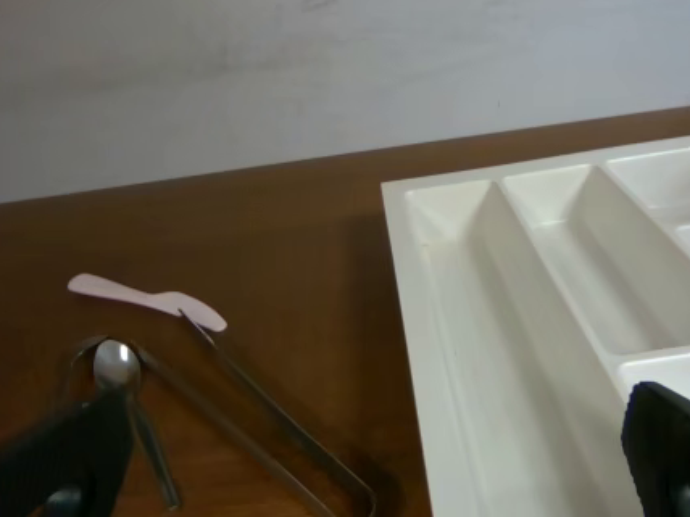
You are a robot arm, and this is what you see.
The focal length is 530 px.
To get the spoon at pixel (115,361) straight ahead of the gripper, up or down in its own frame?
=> Down.
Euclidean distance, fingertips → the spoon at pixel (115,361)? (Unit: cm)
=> ~30.8 centimetres.
